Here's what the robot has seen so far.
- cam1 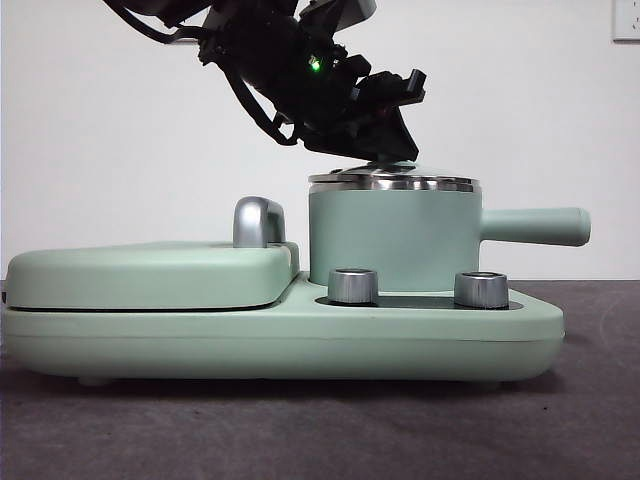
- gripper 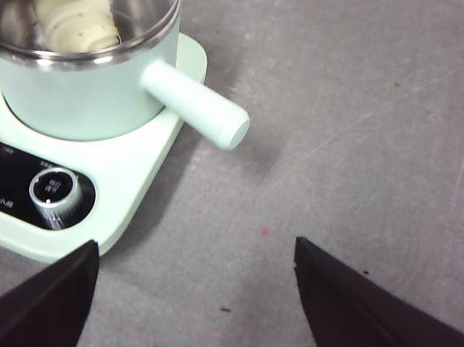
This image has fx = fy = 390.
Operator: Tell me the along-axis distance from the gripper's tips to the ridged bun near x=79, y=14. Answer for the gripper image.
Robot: around 8.2 in
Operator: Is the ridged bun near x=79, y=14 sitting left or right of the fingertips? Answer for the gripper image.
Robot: left
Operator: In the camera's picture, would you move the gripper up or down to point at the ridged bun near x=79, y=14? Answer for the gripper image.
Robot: up
